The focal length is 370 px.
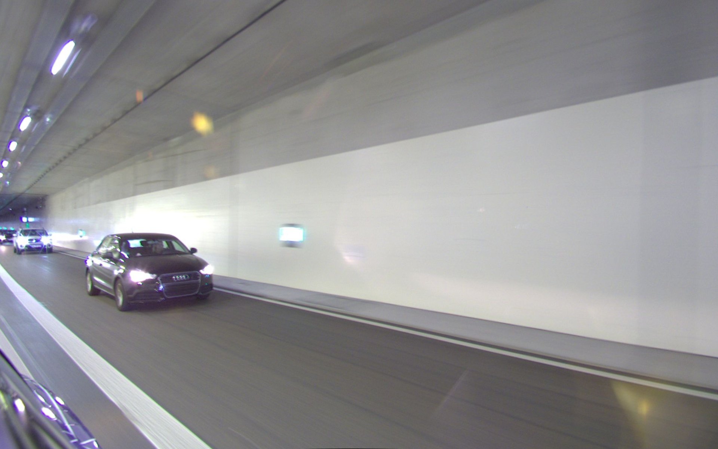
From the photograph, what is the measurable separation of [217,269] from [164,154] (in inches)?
252

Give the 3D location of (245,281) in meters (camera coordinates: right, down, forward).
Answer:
(-3.06, 1.61, 10.55)

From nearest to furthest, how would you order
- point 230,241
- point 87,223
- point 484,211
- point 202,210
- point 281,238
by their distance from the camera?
1. point 484,211
2. point 281,238
3. point 230,241
4. point 202,210
5. point 87,223

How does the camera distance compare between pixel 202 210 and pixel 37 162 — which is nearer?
pixel 202 210

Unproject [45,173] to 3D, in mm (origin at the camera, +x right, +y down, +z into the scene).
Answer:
(-18311, -2857, 22158)

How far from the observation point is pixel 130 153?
16566mm

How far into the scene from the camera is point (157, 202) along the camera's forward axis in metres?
15.5

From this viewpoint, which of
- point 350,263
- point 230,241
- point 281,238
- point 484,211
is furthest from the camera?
point 230,241

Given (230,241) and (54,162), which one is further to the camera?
(54,162)

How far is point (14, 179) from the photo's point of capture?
23.3 m

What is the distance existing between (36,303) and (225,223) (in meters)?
4.79

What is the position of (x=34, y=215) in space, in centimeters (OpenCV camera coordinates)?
(-4137, -100, 4845)

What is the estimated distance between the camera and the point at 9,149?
15.8m

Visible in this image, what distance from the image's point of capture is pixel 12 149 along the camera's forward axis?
1584 centimetres

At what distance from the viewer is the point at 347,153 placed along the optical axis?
7896 millimetres

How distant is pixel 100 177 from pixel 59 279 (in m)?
12.6

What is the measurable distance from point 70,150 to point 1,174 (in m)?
11.2

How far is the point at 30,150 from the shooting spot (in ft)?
51.2

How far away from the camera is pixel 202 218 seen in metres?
12.6

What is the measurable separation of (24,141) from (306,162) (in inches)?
527

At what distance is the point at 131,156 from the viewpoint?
1730 centimetres

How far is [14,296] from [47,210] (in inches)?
1567

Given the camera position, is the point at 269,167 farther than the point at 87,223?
No
